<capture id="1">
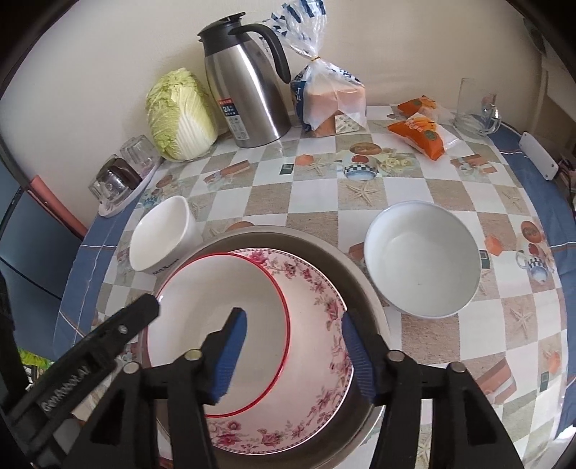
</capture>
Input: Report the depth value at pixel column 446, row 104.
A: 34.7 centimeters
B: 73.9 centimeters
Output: A
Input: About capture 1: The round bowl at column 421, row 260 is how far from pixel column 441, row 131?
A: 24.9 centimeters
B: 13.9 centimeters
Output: A
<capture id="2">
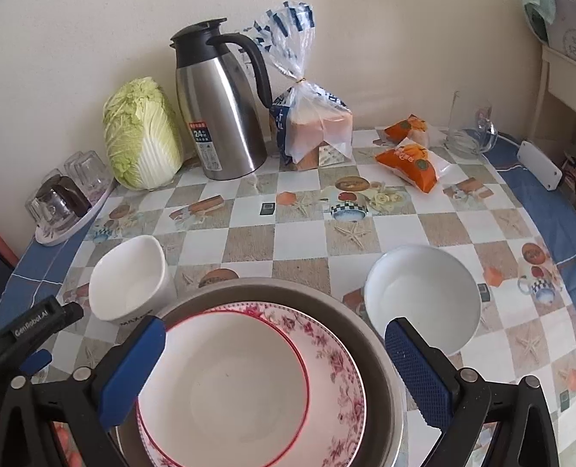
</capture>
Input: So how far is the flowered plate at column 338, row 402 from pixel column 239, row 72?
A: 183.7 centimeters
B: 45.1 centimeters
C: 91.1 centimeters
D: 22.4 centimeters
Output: B
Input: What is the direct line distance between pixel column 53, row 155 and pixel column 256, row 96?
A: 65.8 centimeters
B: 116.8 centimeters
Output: A
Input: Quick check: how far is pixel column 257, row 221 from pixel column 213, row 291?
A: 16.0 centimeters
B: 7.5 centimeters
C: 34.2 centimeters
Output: A
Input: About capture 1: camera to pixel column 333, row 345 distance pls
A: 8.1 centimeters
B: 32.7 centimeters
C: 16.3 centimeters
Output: C
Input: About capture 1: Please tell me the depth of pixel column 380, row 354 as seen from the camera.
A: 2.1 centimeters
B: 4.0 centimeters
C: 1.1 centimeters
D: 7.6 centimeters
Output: D
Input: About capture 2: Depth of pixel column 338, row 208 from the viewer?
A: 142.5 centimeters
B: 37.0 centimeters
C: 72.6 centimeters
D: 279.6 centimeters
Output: B
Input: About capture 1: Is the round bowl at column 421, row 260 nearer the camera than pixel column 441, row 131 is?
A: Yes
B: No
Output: A
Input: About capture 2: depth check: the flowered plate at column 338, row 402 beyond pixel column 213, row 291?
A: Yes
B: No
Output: B
